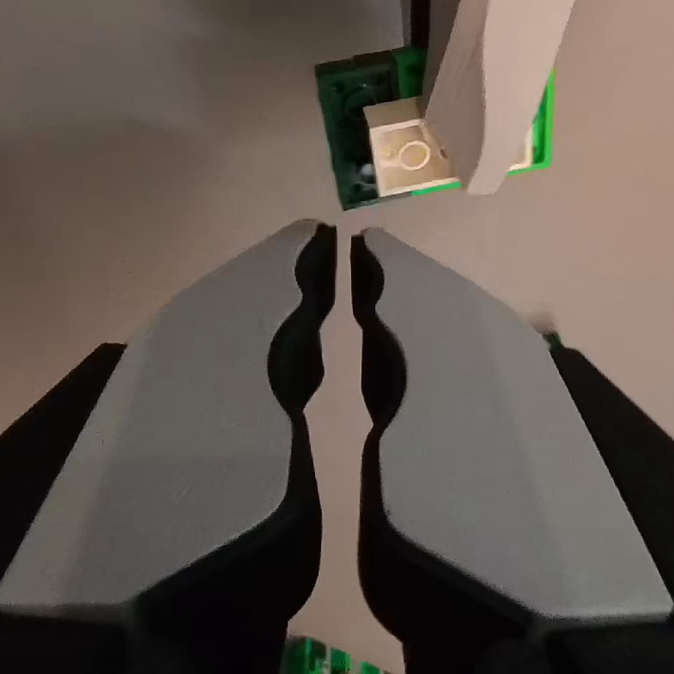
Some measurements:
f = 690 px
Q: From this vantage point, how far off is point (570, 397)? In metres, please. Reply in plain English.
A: Along the camera's viewing axis, point (570, 397) is 0.09m out.
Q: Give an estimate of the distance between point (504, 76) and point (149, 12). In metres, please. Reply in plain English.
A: From point (504, 76) to point (149, 12) it is 0.12m.
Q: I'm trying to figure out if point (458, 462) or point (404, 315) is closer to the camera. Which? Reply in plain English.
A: The nearer to the camera, of point (458, 462) and point (404, 315), is point (458, 462).
